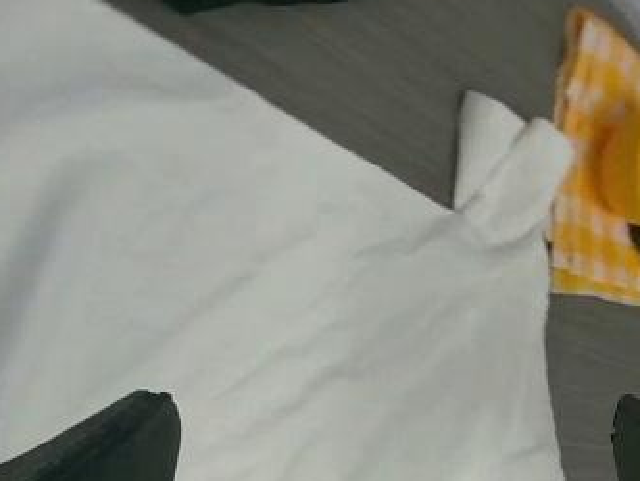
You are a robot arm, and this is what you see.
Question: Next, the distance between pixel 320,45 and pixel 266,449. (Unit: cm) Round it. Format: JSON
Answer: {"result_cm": 23}

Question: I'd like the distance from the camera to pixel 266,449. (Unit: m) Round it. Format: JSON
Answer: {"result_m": 0.43}

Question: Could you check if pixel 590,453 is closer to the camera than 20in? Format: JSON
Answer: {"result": false}

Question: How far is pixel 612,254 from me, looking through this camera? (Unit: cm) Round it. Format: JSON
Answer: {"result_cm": 70}

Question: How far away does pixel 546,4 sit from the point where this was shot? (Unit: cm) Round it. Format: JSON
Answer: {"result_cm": 62}

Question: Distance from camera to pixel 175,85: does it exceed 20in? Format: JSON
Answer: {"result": false}

